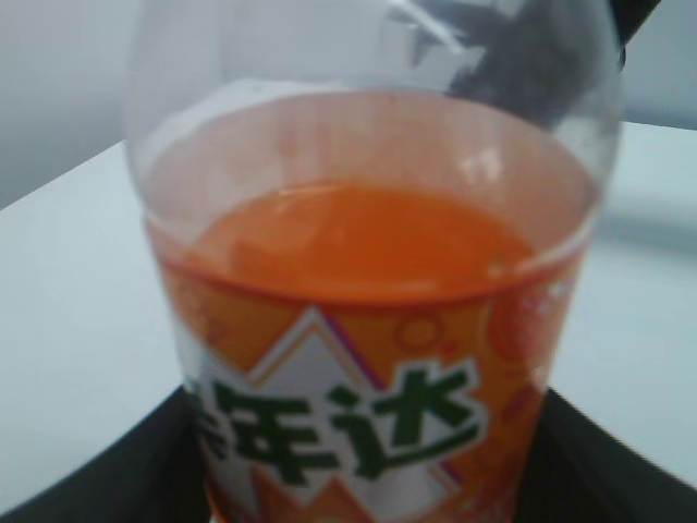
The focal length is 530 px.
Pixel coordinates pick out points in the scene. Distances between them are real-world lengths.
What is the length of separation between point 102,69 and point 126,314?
1.096 feet

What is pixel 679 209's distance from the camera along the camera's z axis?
37.0 centimetres

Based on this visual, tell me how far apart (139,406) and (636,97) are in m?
0.470

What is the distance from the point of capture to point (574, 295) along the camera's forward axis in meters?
0.290

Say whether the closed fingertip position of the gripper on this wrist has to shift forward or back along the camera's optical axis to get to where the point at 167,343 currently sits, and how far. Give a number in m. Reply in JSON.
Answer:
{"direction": "forward", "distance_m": 0.135}

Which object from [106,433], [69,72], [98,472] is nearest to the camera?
[98,472]

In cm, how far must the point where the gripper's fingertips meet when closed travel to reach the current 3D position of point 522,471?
3.8

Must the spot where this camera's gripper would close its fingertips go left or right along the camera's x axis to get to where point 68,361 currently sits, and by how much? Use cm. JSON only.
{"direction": "left", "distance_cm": 12.9}

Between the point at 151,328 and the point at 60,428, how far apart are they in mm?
62

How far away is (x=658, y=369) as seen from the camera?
247 millimetres

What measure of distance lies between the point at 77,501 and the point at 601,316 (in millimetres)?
265

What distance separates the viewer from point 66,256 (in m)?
0.314

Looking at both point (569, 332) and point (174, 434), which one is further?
point (569, 332)

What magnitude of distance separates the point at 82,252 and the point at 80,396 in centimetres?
11.7

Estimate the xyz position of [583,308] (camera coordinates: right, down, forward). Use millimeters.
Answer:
(123, 34, 282)

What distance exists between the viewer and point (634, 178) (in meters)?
0.409

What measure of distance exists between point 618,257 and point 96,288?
29.8 cm

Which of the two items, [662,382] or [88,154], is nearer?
[662,382]

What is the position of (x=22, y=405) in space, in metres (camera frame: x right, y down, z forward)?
(-0.134, 0.067, 0.223)

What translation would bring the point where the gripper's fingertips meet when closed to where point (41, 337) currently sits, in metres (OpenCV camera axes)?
(-0.148, 0.013, 0.136)

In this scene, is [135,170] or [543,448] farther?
[135,170]

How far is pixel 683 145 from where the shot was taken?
18.29 inches

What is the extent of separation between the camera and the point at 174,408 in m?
0.096

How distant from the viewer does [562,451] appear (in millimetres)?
84

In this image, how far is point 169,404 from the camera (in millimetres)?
98

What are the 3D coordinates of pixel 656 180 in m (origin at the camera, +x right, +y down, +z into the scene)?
(0.232, -0.048, 0.408)

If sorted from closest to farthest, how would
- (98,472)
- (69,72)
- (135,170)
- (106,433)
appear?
(98,472) < (106,433) < (135,170) < (69,72)
